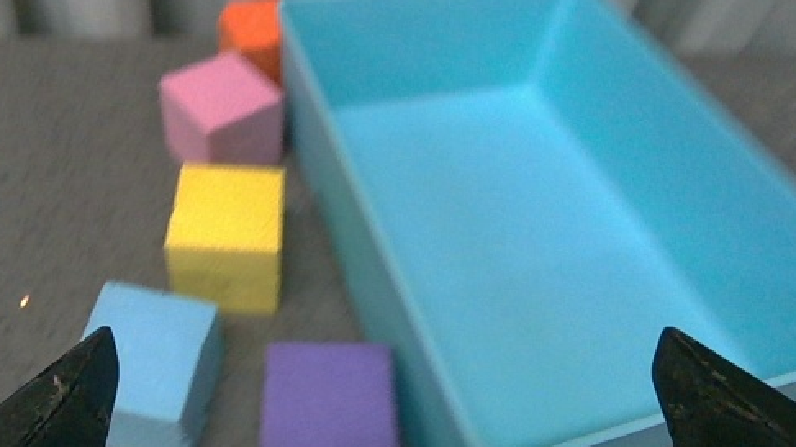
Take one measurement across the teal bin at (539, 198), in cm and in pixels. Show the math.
Real size ≈ 24.4 cm
Edge pixels: (344, 271), (738, 123)
Apparent size = sqrt((738 - 344)^2 + (271 - 123)^2) = 421 px
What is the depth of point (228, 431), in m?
0.332
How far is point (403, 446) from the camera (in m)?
0.328
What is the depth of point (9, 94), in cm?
49.6
